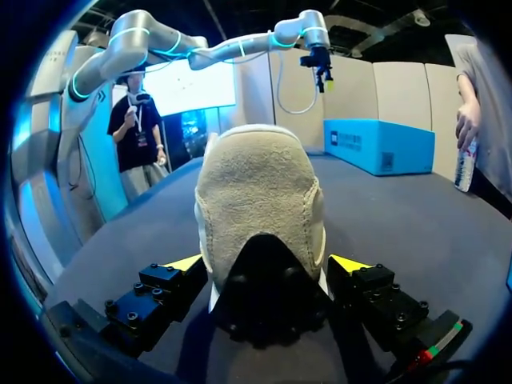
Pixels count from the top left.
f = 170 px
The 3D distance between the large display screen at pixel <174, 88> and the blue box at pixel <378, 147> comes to 190.7 cm.
